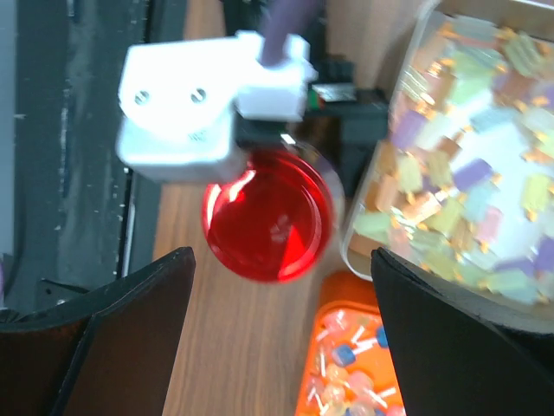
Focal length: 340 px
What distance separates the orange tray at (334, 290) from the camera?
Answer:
approximately 26.9 centimeters
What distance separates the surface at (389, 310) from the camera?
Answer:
approximately 12.6 centimeters
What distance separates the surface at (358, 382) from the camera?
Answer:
approximately 32.2 centimeters
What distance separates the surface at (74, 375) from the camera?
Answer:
approximately 6.7 centimeters
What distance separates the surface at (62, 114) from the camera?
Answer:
approximately 29.8 centimeters
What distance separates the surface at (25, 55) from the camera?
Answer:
approximately 28.8 centimeters
